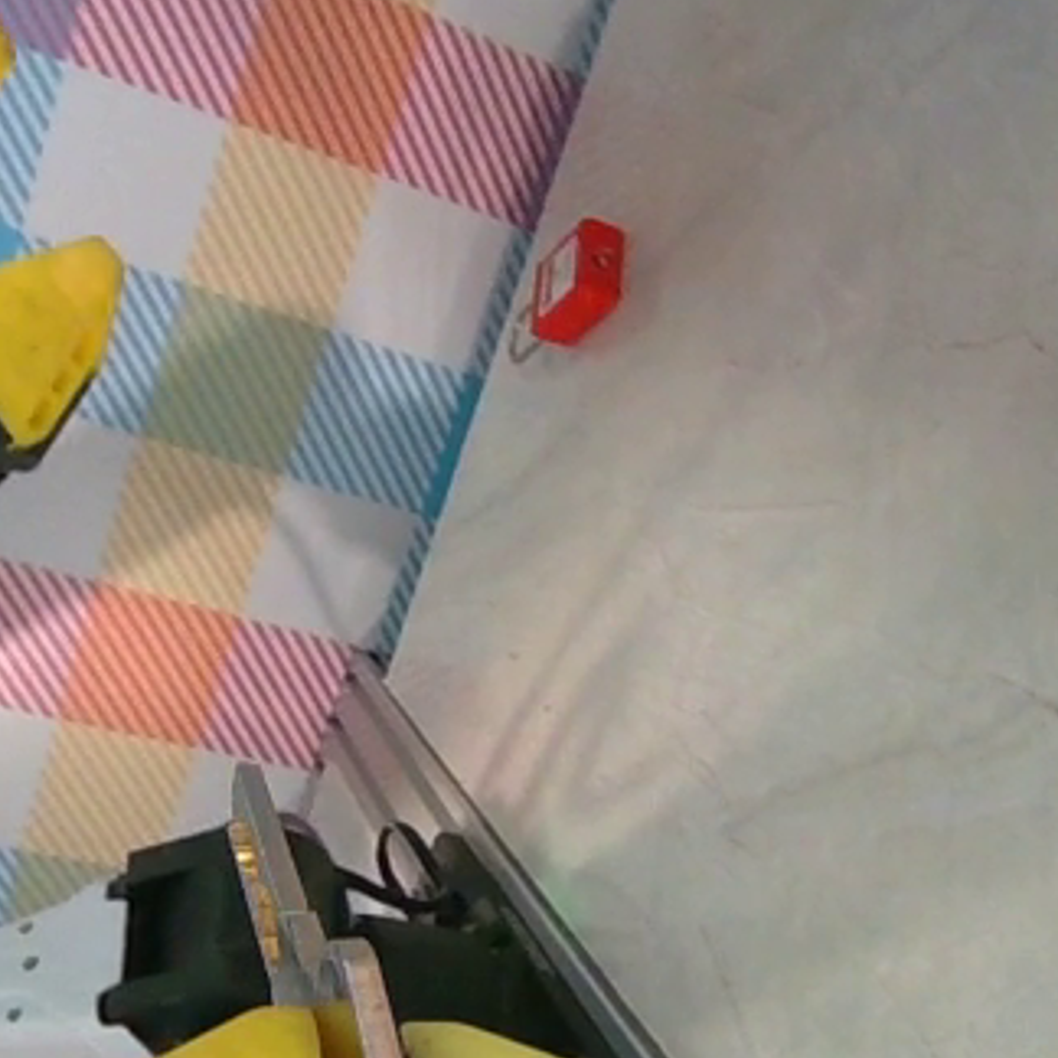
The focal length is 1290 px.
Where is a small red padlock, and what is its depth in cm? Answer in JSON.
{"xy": [579, 285], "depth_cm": 55.3}
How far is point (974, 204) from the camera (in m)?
0.359
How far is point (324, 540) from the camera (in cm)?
75.8
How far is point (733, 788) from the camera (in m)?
0.400
